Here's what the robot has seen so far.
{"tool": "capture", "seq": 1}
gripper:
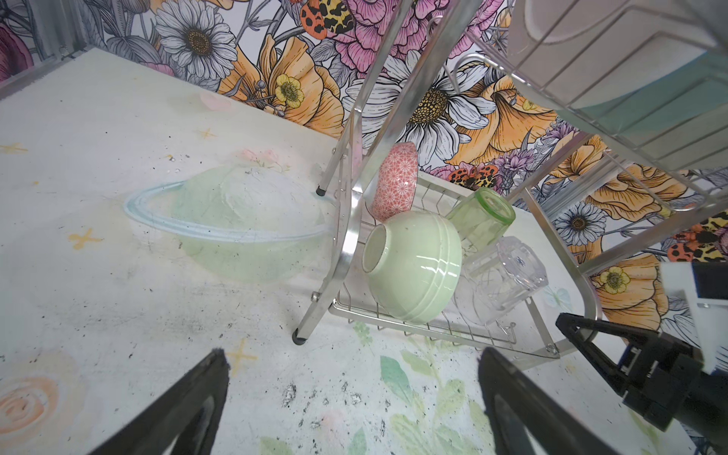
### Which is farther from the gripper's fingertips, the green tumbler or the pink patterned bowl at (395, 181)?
green tumbler

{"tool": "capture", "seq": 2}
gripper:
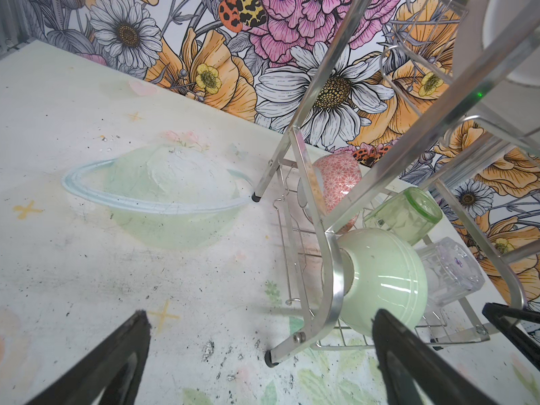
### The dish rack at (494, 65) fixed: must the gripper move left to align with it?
No

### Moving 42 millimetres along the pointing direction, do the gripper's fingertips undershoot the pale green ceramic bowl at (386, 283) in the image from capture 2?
Yes

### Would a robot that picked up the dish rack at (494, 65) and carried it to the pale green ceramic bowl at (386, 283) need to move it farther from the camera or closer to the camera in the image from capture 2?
farther

